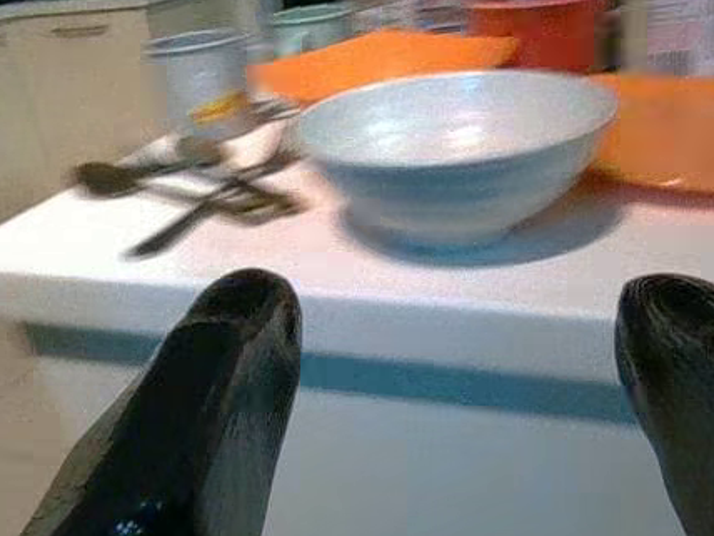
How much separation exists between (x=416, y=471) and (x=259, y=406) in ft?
0.99

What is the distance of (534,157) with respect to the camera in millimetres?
267

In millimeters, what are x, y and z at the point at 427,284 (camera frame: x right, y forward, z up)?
(33, 309, -8)

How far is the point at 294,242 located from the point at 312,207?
4.4 cm

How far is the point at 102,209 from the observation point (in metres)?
0.45

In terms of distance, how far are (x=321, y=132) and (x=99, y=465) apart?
0.31m

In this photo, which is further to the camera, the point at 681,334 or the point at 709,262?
the point at 709,262

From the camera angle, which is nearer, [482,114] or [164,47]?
[482,114]

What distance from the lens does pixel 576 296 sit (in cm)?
28.3

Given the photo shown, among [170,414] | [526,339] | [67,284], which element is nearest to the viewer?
[170,414]

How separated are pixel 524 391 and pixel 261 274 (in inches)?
9.27

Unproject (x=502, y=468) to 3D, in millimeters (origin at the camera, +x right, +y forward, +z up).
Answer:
(74, 341, -100)

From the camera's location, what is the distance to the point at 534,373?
28.9 cm

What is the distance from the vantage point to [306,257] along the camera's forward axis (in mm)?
350

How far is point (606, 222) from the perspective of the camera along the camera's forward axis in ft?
1.10

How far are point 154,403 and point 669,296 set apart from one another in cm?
6.5

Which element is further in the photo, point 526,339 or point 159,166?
point 159,166

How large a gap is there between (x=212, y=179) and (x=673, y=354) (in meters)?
0.41

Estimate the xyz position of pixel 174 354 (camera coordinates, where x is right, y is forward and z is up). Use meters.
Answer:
(-0.020, 0.076, -0.009)

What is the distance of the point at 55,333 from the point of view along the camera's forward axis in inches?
16.30

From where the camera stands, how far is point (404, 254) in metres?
0.34

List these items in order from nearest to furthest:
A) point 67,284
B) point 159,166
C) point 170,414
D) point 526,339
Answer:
1. point 170,414
2. point 526,339
3. point 67,284
4. point 159,166

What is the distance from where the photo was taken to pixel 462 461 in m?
0.35
